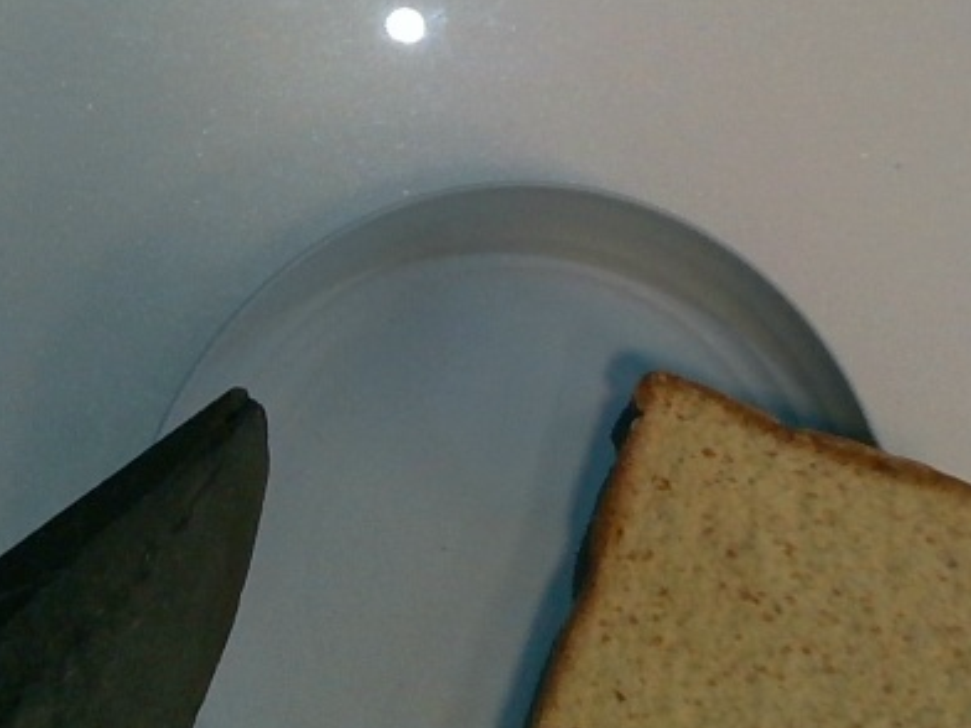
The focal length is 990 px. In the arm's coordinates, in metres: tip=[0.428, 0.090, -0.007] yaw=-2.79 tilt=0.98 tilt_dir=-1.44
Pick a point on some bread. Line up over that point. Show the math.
Bread: pixel (838, 635)
Where the gripper would land: (383, 571)
Offset right in the picture ≈ 0.108 m
Offset up in the picture ≈ -0.013 m
Picture right, in the arm's axes = (cos(yaw), sin(yaw)) = (cos(-2.79), sin(-2.79)) = (-0.939, -0.344)
Picture up, in the arm's axes = (-sin(yaw), cos(yaw)) = (0.344, -0.939)
Move = offset right · picture right + offset up · picture up = 0.108 · (-0.939, -0.344) + (-0.013) · (0.344, -0.939) = (-0.106, -0.025) m
Target = tip + move = (0.428, 0.090) + (-0.106, -0.025) = (0.322, 0.065) m
Distance to move = √((-0.106)² + (-0.025)²) = 0.109 m
Lined up before moving (within 0.02 m)? 0.109 ≥ 0.02, so no
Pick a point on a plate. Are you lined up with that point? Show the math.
Plate: pixel (407, 362)
Where the gripper would land: (383, 571)
Offset right in the picture ≈ 0.001 m
Offset up in the picture ≈ 0.054 m
Picture right, in the arm's axes = (cos(yaw), sin(yaw)) = (cos(-2.79), sin(-2.79)) = (-0.939, -0.344)
Picture up, in the arm's axes = (-sin(yaw), cos(yaw)) = (0.344, -0.939)
Move = offset right · picture right + offset up · picture up = 0.001 · (-0.939, -0.344) + 0.054 · (0.344, -0.939) = (0.018, -0.051) m
Target = tip + move = (0.428, 0.090) + (0.018, -0.051) = (0.446, 0.039) m
Distance to move = √(0.018² + (-0.051)²) = 0.054 m
Lined up (within 0.02 m)? 0.054 ≥ 0.02, so no
